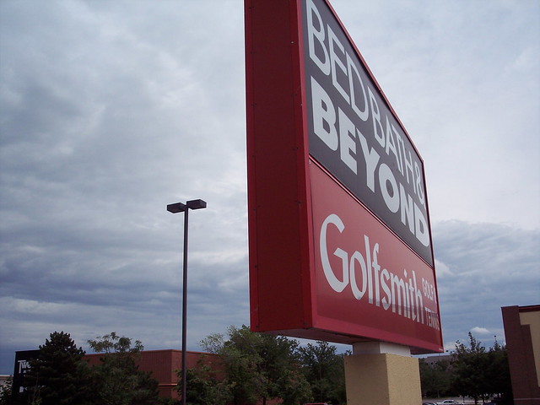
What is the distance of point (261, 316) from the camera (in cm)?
396

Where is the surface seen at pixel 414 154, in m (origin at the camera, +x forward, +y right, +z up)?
(9.48, 2.49, 0.82)

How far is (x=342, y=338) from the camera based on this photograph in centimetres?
492

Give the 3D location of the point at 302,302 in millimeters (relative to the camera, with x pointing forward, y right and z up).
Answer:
(3859, 227, -699)

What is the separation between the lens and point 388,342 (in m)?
5.75

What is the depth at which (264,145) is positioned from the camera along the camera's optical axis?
4395mm

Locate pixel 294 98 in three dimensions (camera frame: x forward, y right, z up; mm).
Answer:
(4422, 200, 835)

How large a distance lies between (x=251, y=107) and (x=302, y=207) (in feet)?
3.41

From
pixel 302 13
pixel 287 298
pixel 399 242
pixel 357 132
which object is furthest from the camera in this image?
pixel 399 242

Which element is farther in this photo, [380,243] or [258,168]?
[380,243]

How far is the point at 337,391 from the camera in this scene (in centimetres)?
4197

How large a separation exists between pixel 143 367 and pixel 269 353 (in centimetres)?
938

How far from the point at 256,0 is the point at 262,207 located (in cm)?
197

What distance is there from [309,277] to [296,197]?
623mm

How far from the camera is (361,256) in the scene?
5.27m

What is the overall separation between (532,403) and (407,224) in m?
37.2

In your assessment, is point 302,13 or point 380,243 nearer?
point 302,13

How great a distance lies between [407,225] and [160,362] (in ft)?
112

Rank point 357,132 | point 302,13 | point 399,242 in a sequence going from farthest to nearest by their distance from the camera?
point 399,242
point 357,132
point 302,13

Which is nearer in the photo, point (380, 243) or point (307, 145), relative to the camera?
point (307, 145)

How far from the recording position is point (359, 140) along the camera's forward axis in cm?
591

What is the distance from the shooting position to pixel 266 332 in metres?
4.02

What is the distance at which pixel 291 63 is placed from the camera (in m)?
4.54
